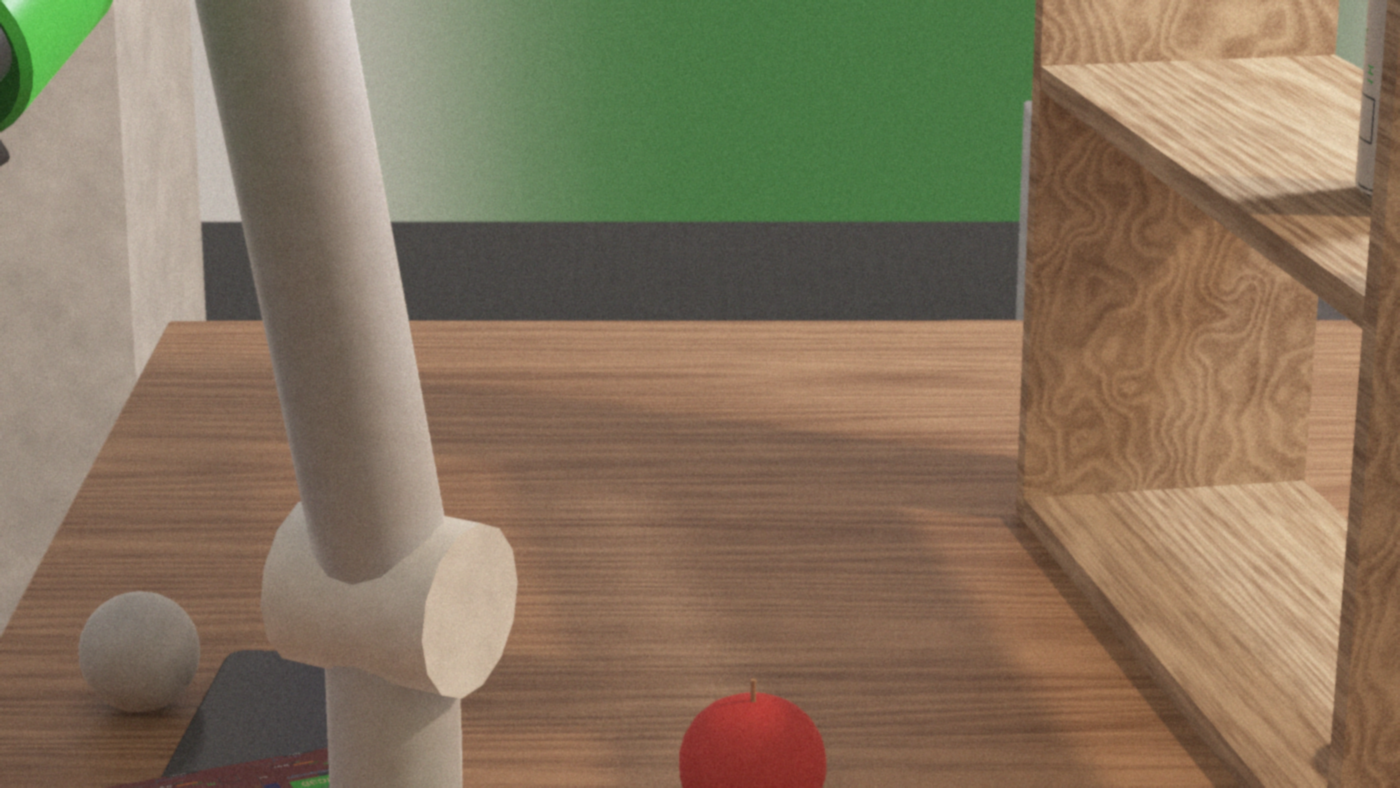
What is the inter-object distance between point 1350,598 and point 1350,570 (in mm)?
12

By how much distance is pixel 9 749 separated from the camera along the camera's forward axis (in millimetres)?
1377

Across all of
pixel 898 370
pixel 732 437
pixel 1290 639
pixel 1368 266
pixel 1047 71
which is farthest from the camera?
pixel 898 370

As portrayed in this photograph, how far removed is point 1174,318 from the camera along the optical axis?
5.383 feet

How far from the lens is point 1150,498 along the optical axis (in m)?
1.658

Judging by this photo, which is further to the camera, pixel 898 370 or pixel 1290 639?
pixel 898 370

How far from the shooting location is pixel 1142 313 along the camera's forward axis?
163.6cm

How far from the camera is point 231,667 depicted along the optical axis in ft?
4.744

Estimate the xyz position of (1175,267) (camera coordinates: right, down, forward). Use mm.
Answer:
(260, -69, 1631)

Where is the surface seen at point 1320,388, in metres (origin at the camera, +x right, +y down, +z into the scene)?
(0.392, -0.003, 1.887)

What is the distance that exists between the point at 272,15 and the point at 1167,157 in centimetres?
53.2

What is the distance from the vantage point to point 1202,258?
1633 mm

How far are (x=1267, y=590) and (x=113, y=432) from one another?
2.304ft

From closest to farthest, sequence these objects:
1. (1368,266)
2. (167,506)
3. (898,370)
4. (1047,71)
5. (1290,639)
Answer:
1. (1368,266)
2. (1290,639)
3. (1047,71)
4. (167,506)
5. (898,370)

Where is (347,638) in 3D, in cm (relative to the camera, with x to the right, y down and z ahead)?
(-13.3, 9.2, 112.9)

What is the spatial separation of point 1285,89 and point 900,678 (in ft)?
1.196

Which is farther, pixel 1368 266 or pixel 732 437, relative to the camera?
pixel 732 437

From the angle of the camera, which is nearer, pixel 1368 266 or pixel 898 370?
pixel 1368 266

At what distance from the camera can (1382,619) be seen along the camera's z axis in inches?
47.44

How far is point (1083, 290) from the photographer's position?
162.5 centimetres

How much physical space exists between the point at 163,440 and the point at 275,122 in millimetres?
790

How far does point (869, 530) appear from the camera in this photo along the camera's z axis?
164.7 cm

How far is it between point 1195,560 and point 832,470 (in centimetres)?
25.4
